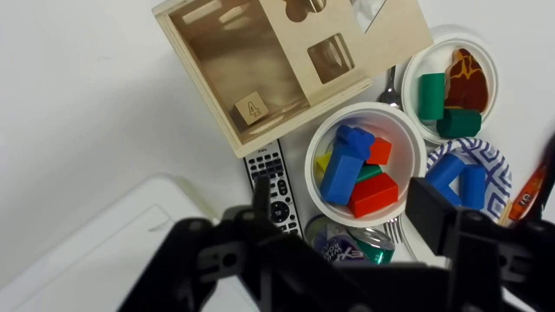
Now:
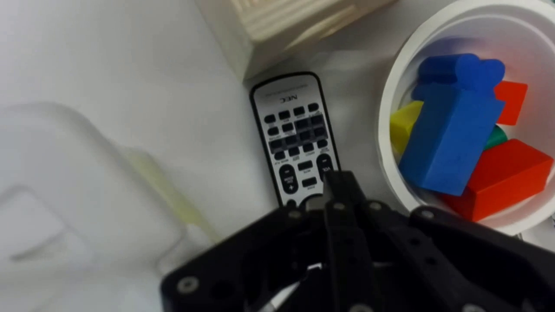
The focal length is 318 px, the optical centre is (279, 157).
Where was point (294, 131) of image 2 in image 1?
[264, 168]
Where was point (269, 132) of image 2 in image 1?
[251, 168]
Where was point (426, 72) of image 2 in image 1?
[339, 134]
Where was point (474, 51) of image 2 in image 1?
[364, 124]
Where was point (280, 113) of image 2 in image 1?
[257, 158]
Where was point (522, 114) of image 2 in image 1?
[392, 158]
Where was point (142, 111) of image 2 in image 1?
[181, 156]
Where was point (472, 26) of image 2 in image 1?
[357, 114]
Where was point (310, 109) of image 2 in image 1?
[274, 156]
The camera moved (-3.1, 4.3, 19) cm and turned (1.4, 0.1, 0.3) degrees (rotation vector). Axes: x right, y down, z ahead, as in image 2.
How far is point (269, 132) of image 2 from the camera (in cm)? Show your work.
In image 1: (251, 168)
Lens distortion: small
Without the rotation = (251, 168) rotated by (-1.4, -0.1, -0.3) degrees = (250, 176)
Parallax in y = 176 - 132 = 44 px
Pixels from centre = 176 - 157 = 19 px
Depth = (focal length * move down - pixels from centre * move ahead) / parallax = (318 * 4.3 - 19 * 19) / 44 = (1367.4 - 361) / 44 = 1006.4 / 44 = 22.9 cm
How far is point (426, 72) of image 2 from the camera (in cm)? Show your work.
In image 1: (339, 134)
Lens distortion: small
Without the rotation = (339, 134) rotated by (-1.4, -0.1, -0.3) degrees = (338, 141)
Parallax in x = 338 - 426 = -88 px
Pixels from centre = 338 - 279 = 59 px
Depth = (focal length * move right - pixels from centre * move ahead) / parallax = (318 * (-3.1) - 59 * 19) / (-88) = (-985.8 - 1121) / (-88) = -2106.8 / (-88) = 23.9 cm
